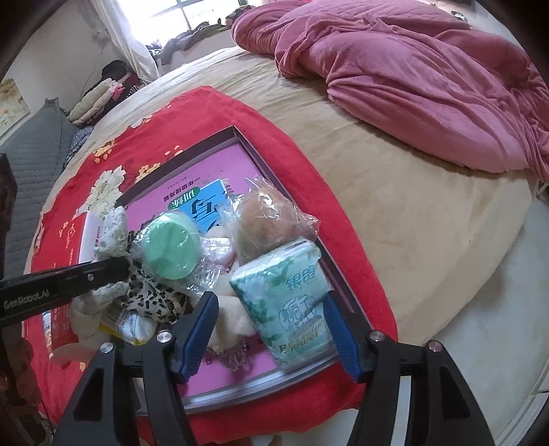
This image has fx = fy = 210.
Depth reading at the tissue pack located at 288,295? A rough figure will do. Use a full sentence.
The depth of the tissue pack located at 288,295 is 11 centimetres.
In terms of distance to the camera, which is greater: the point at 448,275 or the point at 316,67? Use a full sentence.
Of the point at 448,275 and the point at 316,67, the more remote from the camera is the point at 316,67.
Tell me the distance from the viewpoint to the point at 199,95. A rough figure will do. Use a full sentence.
The estimated depth of the point at 199,95 from the camera is 46 centimetres.
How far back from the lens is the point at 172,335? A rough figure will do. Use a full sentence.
From the lens, the point at 172,335 is about 7 centimetres away.
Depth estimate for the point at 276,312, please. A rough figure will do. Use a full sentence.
Seen from the camera, the point at 276,312 lies at a depth of 11 centimetres.
